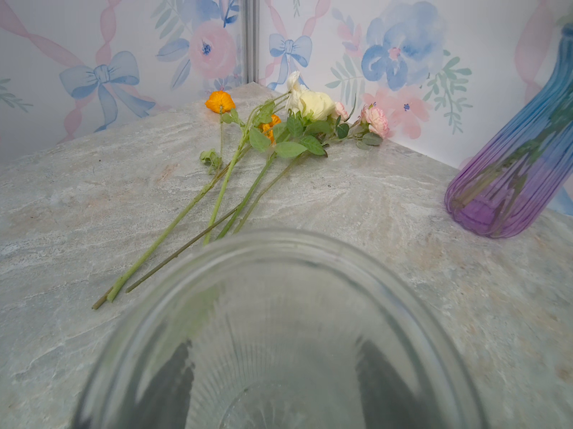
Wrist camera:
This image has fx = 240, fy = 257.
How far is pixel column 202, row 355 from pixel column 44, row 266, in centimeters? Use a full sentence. Measured in 3D, the distance from pixel column 202, row 355 to pixel column 44, row 266 is 24.8 centimetres.
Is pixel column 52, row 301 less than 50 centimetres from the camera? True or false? True.
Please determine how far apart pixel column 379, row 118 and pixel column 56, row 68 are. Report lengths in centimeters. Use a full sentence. Pixel column 379, row 118 and pixel column 56, row 68 are 59.4 centimetres apart.
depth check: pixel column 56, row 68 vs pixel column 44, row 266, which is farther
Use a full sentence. Measured from the camera, the farther of pixel column 56, row 68 and pixel column 44, row 266 is pixel column 56, row 68.
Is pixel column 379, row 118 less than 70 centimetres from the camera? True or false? True.
